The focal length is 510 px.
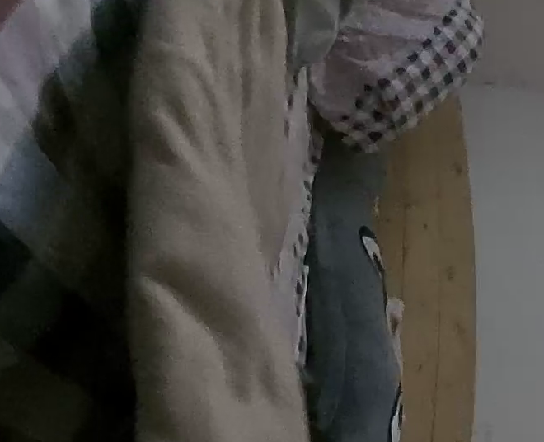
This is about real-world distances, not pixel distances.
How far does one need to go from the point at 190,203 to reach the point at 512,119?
1761 mm

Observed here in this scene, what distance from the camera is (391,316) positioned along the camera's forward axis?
106.1 centimetres

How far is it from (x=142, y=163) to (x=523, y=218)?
150.1 centimetres

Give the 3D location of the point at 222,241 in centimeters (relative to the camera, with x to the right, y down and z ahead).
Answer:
(-1.2, 0.5, 12.0)

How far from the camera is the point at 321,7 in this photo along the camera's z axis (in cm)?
52.3

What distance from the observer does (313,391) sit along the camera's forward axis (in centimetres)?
74.6

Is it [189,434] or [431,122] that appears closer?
[189,434]

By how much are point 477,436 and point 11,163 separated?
1.24 meters

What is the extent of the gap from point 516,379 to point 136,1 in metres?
1.28

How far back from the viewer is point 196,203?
12.0 centimetres

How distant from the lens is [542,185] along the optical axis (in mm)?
1462

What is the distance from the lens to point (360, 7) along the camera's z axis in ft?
2.89

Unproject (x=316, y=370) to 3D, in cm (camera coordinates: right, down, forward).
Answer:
(7.2, 23.1, 76.9)

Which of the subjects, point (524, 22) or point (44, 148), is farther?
point (524, 22)

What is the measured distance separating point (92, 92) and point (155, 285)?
5.8 centimetres

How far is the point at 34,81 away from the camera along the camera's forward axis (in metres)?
0.10

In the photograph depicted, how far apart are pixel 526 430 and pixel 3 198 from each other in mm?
1299

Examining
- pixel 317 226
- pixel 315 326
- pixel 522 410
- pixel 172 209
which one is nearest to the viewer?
pixel 172 209

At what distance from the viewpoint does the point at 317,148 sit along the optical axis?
102.7 centimetres

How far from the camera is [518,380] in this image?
3.760ft

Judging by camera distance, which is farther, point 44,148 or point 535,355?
point 535,355

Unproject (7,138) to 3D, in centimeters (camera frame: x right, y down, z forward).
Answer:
(-5.5, -2.0, 9.8)

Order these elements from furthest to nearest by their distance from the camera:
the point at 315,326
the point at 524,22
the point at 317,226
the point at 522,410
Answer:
1. the point at 524,22
2. the point at 522,410
3. the point at 317,226
4. the point at 315,326
